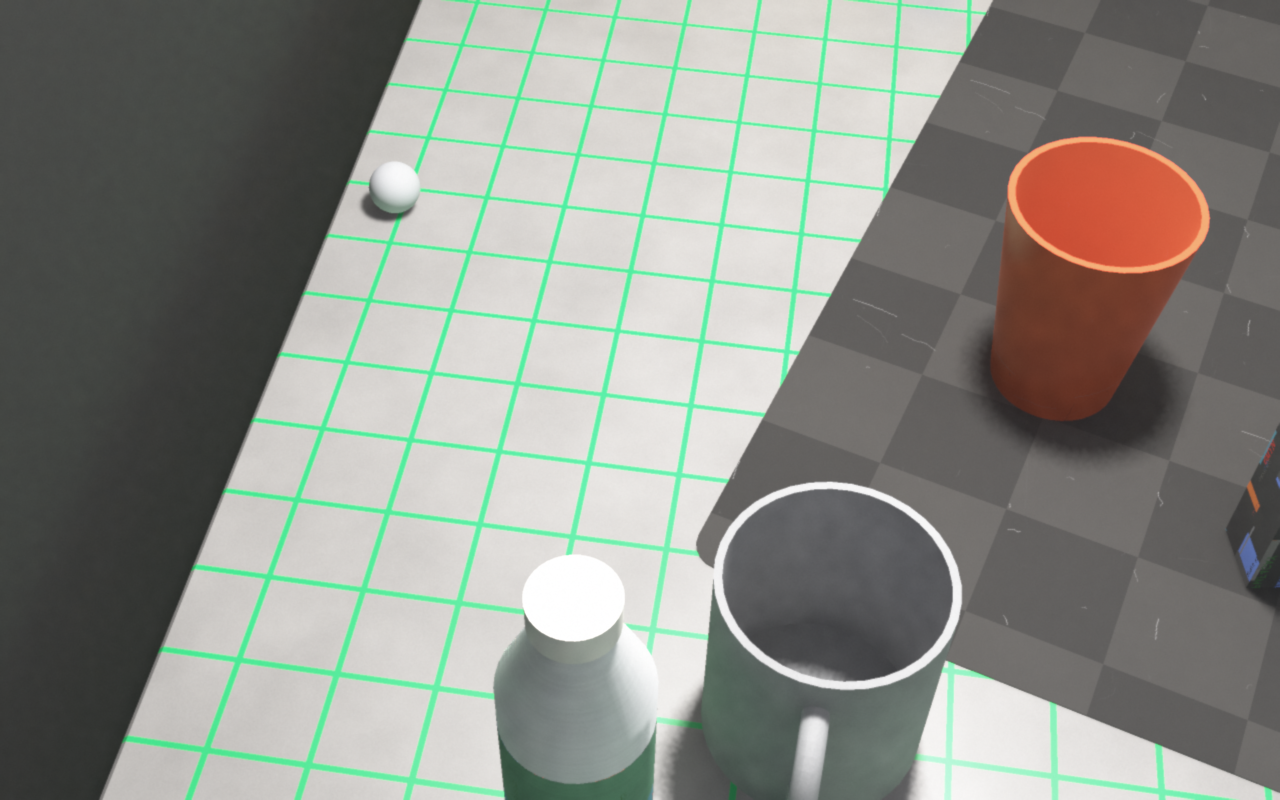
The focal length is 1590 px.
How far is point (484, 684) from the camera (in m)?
0.640
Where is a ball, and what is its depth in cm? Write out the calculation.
Position in the image: (394, 187)
Edges: (369, 187), (419, 187)
Apparent size = 419 - 369 = 50 px
Real size ≈ 2.5 cm
Depth = focal length × real size / apparent size = 1590 × 2.5 / 50 = 79.5 cm
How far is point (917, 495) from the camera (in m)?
0.704
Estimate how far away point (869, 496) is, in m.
0.585
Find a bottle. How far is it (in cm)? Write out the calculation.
Position in the image: (576, 692)
Edges: (494, 677), (657, 677)
Apparent size = 657 - 494 = 163 px
Real size ≈ 5.1 cm
Depth = focal length × real size / apparent size = 1590 × 5.1 / 163 = 49.7 cm
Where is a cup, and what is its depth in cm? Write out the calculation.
Position in the image: (1076, 303)
Edges: (1000, 390), (1142, 147)
Apparent size = √((1142 - 1000)² + (390 - 147)²) = 281 px
Real size ≈ 12.6 cm
Depth = focal length × real size / apparent size = 1590 × 12.6 / 281 = 71.3 cm
